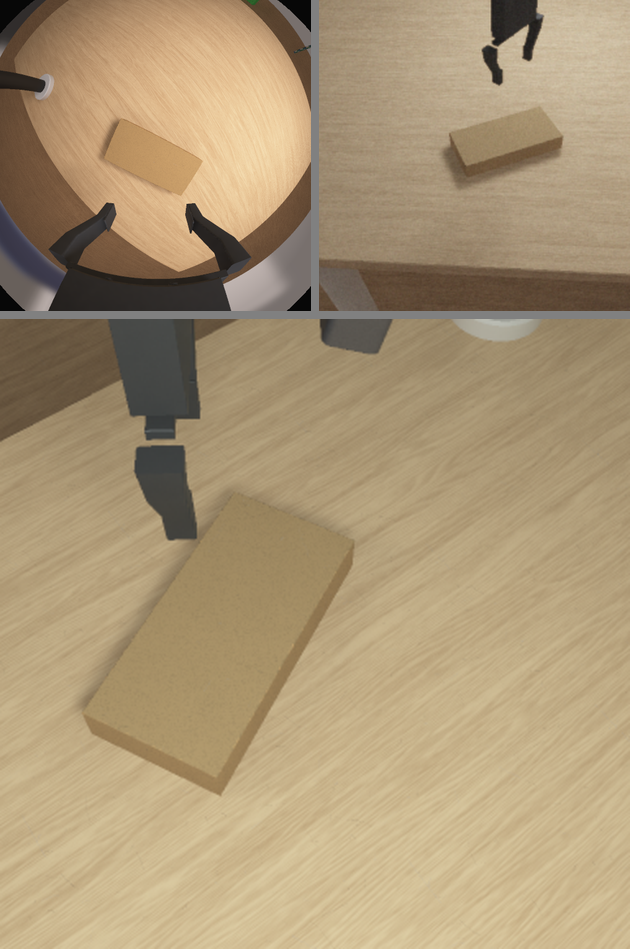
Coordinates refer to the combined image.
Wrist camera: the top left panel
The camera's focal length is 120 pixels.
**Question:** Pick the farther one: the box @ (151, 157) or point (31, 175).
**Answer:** point (31, 175)

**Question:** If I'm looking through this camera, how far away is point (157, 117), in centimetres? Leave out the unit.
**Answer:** 28.3

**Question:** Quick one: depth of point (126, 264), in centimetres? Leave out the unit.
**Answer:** 141.5

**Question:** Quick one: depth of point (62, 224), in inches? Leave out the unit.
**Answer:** 49.5

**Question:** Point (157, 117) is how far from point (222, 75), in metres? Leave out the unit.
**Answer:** 0.216

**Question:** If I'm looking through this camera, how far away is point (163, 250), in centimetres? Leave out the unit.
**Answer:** 38.4

